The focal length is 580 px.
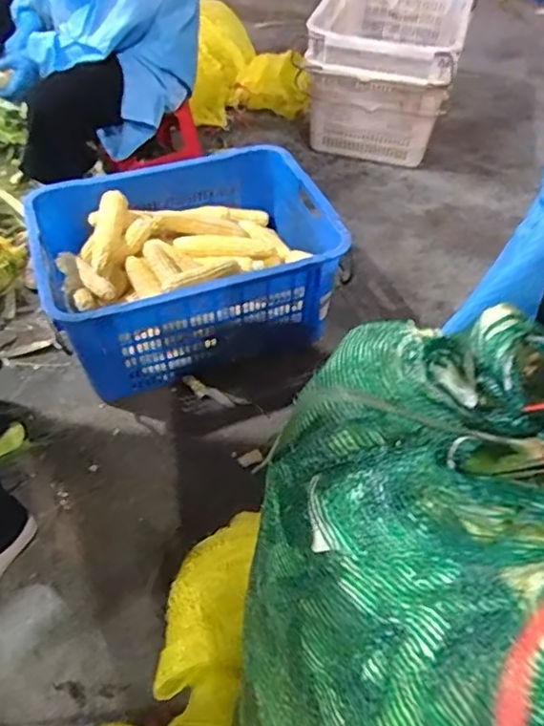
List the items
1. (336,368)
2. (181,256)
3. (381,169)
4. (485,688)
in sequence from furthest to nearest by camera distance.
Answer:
(381,169) → (181,256) → (336,368) → (485,688)

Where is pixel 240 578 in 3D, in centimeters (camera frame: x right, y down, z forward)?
(-4.4, 30.3, 81.6)

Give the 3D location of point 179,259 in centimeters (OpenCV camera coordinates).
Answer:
(-19.9, -22.4, 125.5)

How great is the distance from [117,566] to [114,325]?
428mm

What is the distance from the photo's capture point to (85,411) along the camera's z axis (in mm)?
1228

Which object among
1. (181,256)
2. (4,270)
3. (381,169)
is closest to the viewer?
(181,256)

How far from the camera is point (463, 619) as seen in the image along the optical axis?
0.335 m

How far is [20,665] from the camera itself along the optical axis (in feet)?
3.012

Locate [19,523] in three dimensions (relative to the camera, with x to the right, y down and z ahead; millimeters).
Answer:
(-456, 289, 1048)

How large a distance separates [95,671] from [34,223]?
84.4cm

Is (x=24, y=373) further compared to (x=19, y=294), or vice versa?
(x=19, y=294)

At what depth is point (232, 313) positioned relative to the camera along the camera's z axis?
3.830 feet

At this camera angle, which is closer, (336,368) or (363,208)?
(336,368)

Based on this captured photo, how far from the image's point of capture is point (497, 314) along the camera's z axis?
393 millimetres

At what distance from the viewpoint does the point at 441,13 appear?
2028mm

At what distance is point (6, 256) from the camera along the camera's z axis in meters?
1.453

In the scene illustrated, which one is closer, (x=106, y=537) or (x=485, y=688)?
(x=485, y=688)

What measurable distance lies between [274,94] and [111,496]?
1529 millimetres

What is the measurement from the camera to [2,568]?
3.236 feet

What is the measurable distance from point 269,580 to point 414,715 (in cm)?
14.3

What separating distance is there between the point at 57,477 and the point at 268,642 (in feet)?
2.615

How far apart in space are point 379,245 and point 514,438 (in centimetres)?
137.2

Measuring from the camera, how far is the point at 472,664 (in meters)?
0.326
